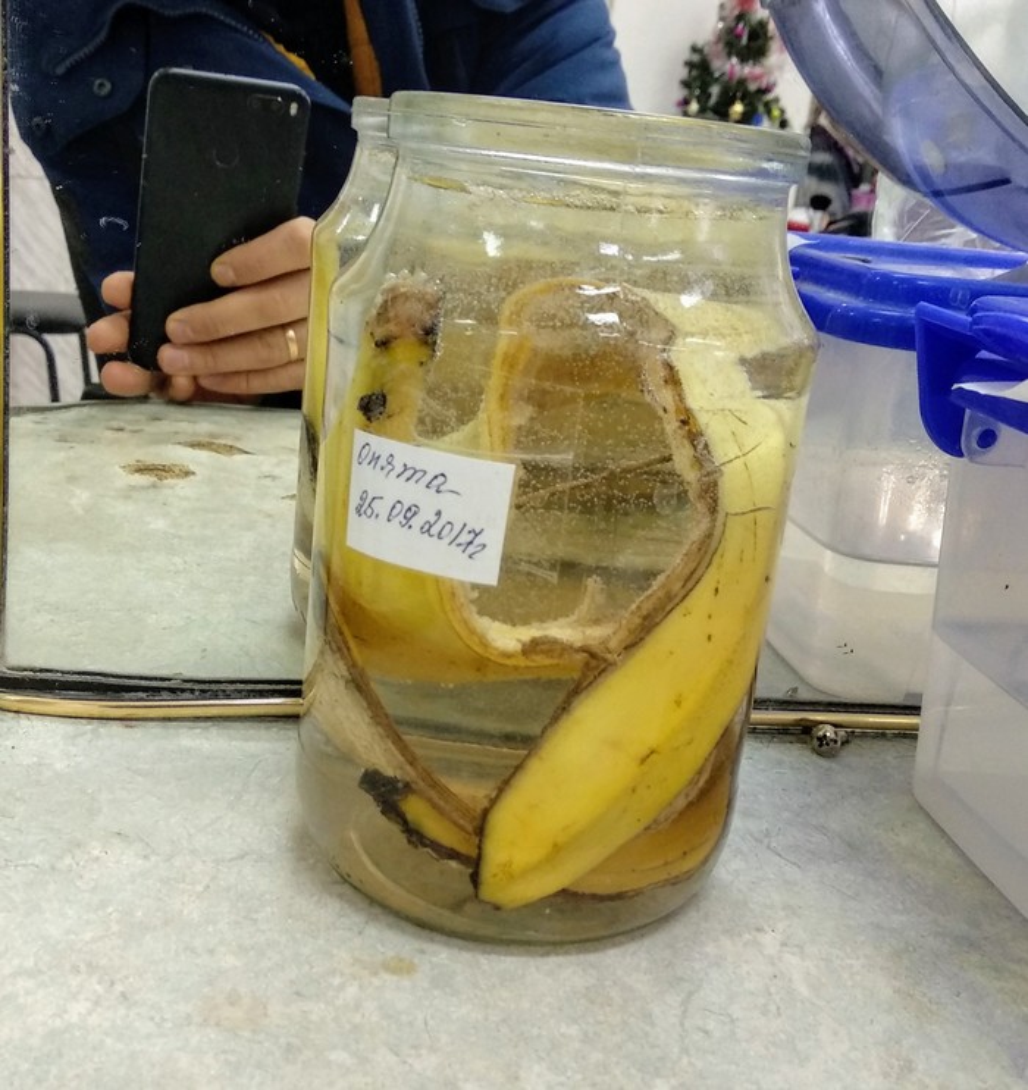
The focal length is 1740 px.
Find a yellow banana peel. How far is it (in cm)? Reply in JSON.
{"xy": [652, 676], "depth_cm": 32.9}
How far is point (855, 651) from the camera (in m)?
0.451
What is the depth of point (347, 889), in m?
0.352
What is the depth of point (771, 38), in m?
0.430
